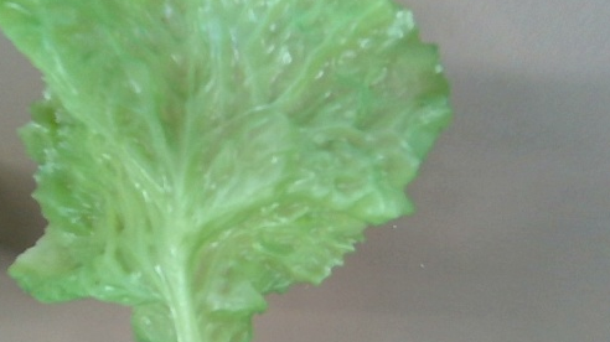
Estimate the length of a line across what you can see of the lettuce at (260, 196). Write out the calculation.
Real size ≈ 9.4 cm
Opposite edges: (47, 221), (410, 180)
Size in the image = √((410 - 47)² + (221 - 180)²) = 365 px
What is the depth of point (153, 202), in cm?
11.4
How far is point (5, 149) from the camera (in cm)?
23.8
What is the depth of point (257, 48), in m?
0.103
